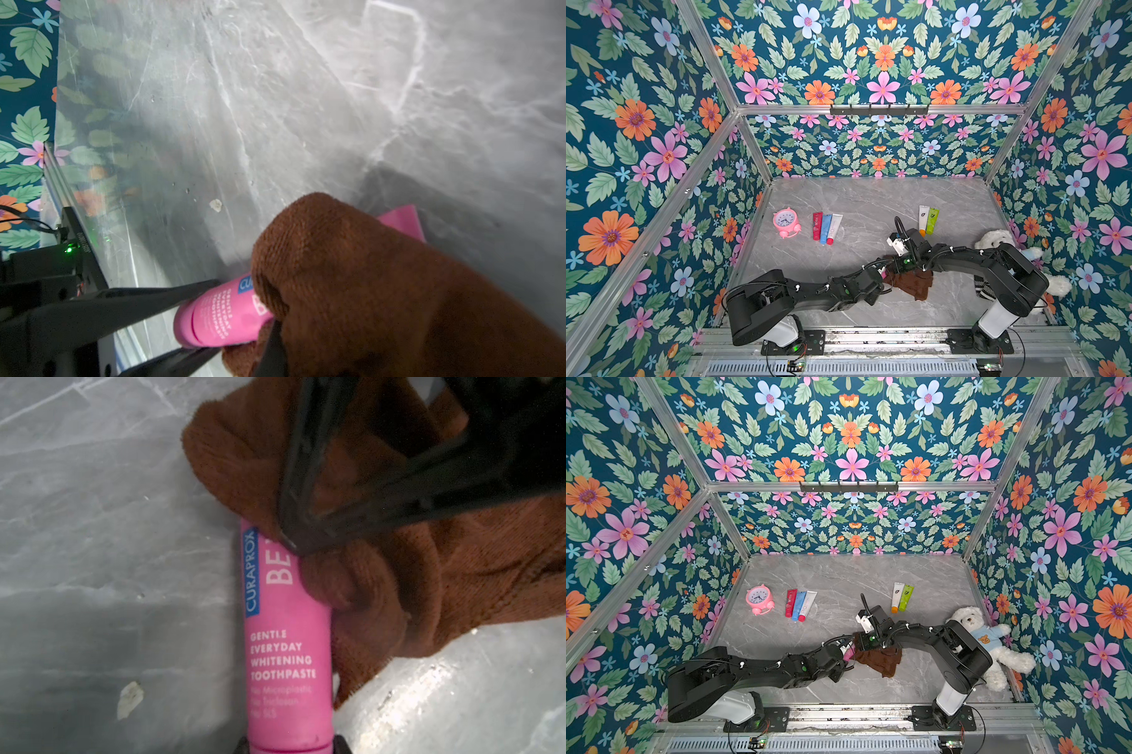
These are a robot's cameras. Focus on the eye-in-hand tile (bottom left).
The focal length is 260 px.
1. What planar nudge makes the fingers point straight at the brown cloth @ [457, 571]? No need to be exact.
3 inches right, 2 inches up
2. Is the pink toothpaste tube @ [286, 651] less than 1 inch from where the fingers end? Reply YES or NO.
NO
